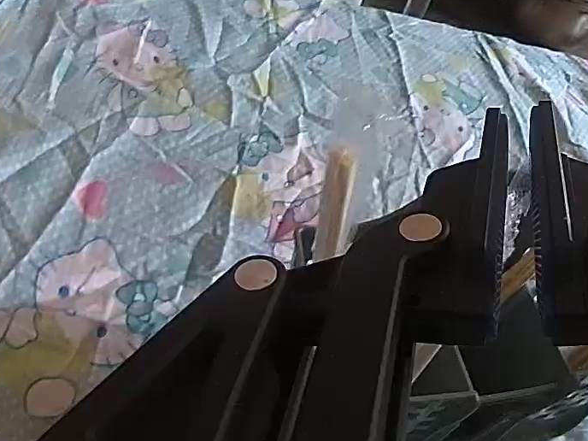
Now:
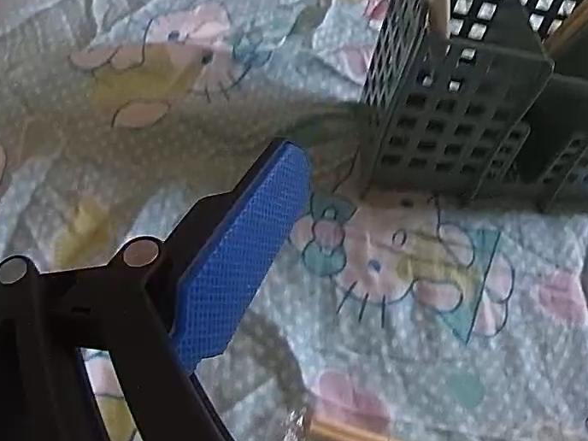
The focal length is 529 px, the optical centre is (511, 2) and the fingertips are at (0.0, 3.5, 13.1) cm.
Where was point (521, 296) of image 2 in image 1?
out of view
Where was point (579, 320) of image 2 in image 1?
out of view
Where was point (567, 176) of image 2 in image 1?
[504, 434]
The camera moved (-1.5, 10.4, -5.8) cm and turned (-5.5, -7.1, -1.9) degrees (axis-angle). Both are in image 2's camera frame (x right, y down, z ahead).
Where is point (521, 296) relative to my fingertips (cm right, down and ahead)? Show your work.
Match in image 1: out of view, so can't triangulate
Depth ≈ 23.6 cm
Right of the camera ≈ 0.5 cm
Down from the camera ≈ 14.7 cm
From the fingertips = (right, down, depth) - fingertips = (0.5, 14.7, 23.6) - (0.0, 3.5, 13.1) = (0.5, 11.2, 10.5) cm
Would closing now pinch that exact spot? no
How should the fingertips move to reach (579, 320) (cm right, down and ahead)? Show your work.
Match in image 1: out of view, so can't triangulate
Depth ≈ 23.4 cm
Right of the camera ≈ 3.4 cm
Down from the camera ≈ 16.3 cm
From the fingertips = (right, down, depth) - fingertips = (3.4, 16.3, 23.4) - (0.0, 3.5, 13.1) = (3.4, 12.8, 10.3) cm
Would closing now pinch that exact spot? no
